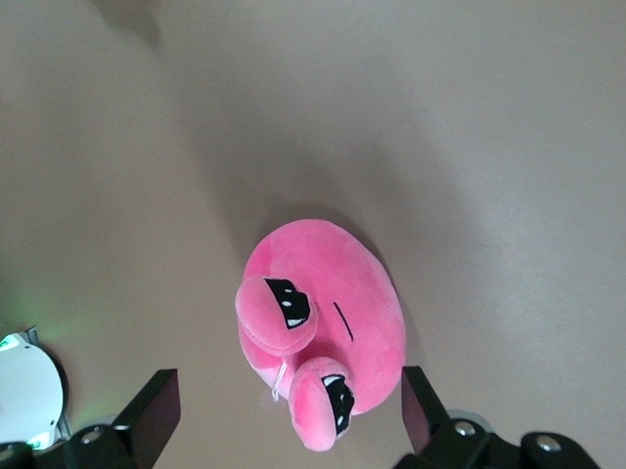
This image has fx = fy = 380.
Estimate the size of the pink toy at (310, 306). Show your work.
True span ≈ 17.8 cm
Edge pixels: (264, 238), (376, 404)
Apparent span = √((376 − 264)² + (404 − 238)²) = 200 px
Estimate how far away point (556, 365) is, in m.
0.357
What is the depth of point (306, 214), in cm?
43.9
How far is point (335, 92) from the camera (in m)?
0.421
